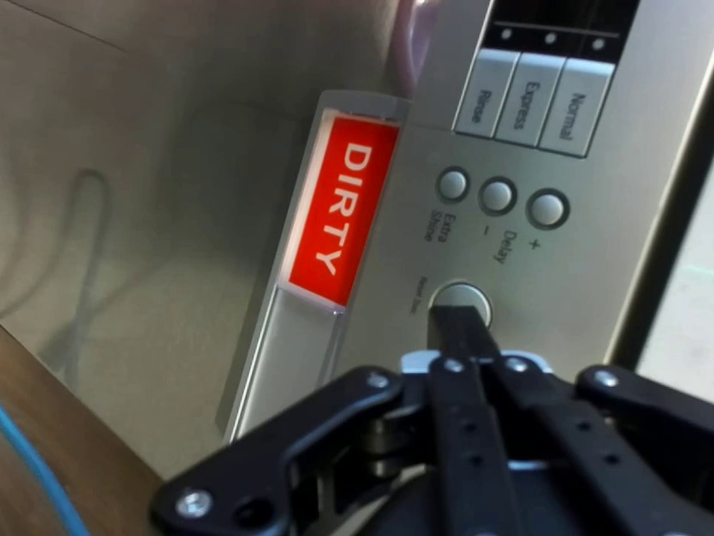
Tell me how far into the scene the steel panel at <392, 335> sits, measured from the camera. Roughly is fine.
209 mm.
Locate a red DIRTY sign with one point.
<346, 208>
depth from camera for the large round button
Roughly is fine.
192 mm.
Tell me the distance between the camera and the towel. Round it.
I don't see the towel anywhere in the frame.
